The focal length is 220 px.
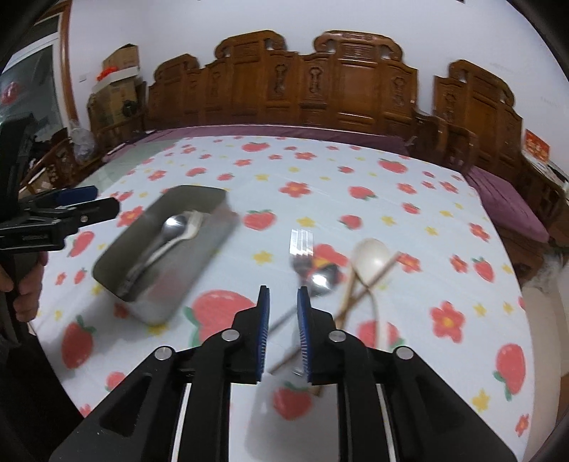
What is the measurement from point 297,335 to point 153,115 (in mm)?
2112

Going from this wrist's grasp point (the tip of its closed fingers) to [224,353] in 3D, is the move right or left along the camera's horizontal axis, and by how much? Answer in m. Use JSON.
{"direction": "left", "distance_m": 0.022}

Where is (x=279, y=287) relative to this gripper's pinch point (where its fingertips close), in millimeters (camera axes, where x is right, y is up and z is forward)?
(-6, -19, 119)

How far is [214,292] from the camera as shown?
244mm

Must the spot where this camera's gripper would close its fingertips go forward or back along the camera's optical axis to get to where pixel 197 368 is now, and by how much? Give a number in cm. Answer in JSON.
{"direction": "back", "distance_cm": 7.1}

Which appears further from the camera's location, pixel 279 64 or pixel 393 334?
pixel 279 64

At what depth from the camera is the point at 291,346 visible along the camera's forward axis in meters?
0.20

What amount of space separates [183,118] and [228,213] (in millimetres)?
1605

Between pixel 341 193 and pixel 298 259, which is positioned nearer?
pixel 298 259

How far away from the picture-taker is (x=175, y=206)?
34.2cm

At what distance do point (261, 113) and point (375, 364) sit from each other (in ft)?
4.71

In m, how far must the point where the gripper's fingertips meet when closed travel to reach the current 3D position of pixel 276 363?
0.10

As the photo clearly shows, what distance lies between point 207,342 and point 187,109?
180.3cm

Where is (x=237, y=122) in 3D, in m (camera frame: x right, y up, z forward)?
(-0.305, 0.784, 1.299)

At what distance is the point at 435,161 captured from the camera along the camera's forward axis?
572 mm

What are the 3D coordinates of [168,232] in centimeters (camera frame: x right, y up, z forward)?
(-17.8, 1.0, 30.6)

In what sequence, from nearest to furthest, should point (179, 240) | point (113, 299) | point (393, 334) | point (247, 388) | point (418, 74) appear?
1. point (247, 388)
2. point (393, 334)
3. point (113, 299)
4. point (179, 240)
5. point (418, 74)

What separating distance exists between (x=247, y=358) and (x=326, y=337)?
0.104 feet

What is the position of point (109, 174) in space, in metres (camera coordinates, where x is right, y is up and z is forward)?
(-0.643, 0.243, 0.596)

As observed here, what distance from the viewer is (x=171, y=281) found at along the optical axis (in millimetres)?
210

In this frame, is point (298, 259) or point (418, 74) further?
point (418, 74)

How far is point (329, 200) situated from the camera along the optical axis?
14.66 inches

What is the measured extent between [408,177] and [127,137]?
203.4 cm

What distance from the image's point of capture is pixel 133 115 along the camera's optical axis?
4.323 feet

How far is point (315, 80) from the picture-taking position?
101.5 centimetres

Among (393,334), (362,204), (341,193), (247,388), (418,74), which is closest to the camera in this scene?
(247,388)

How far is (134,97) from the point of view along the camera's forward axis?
1.34 m
